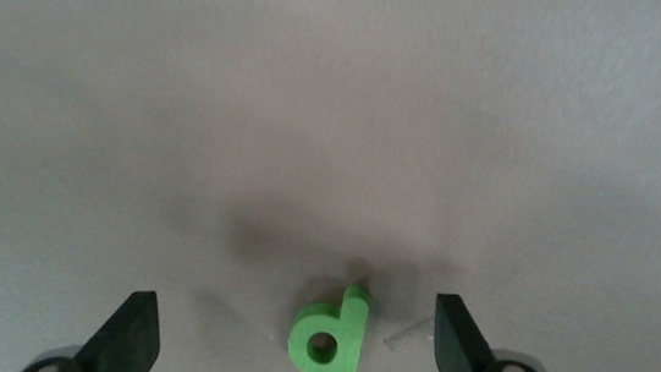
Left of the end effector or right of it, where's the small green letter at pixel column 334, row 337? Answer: Right
